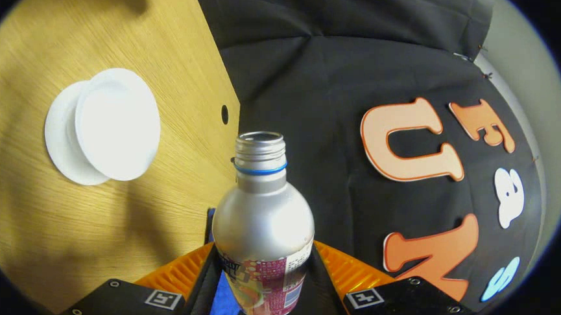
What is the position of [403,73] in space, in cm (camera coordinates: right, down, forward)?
(49.3, -36.6, 65.1)

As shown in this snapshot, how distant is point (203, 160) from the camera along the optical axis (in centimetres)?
39.1

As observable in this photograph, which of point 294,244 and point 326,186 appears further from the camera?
point 326,186

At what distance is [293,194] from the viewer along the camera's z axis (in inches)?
4.23

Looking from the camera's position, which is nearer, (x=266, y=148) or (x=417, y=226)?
(x=266, y=148)

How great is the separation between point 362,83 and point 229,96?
1.489 feet

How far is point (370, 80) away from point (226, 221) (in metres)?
0.74

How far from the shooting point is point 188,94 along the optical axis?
0.34 m

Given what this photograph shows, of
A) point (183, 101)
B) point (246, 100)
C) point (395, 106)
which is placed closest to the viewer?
point (183, 101)

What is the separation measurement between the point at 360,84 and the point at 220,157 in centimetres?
53.7

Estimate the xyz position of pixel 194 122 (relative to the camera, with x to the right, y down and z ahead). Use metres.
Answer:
(-0.162, -0.076, 0.367)

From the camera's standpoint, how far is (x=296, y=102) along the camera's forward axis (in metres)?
0.65

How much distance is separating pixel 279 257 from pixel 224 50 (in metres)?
0.89

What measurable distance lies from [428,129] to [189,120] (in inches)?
26.31

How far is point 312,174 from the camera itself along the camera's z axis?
531mm

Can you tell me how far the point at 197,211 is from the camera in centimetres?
33.7

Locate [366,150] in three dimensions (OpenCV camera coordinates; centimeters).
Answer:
(23.5, -2.0, 53.6)

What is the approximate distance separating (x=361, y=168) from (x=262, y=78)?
489 millimetres

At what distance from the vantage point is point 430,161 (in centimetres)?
48.3

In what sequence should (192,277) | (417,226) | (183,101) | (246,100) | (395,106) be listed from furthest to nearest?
(246,100) > (395,106) > (417,226) > (183,101) > (192,277)

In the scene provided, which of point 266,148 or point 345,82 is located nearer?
point 266,148

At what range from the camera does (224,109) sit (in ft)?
1.78

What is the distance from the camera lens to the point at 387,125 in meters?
0.56
